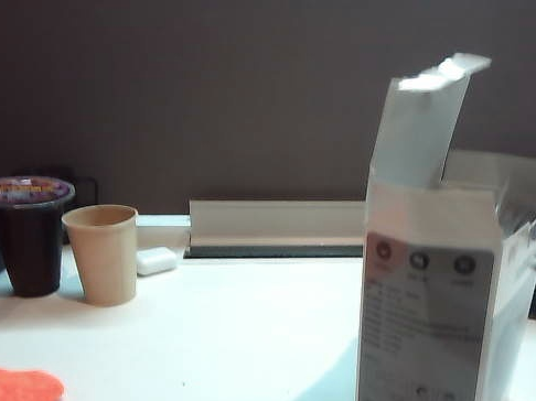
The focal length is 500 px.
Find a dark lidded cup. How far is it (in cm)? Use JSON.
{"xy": [23, 232], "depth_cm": 50.5}
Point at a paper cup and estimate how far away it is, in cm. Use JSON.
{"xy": [100, 253], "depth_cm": 50.7}
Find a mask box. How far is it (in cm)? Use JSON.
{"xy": [454, 318], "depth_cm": 28.0}
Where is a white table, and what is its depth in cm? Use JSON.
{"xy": [244, 351], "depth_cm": 46.1}
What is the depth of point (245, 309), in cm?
54.0
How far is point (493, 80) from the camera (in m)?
0.719
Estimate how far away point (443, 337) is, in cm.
28.8
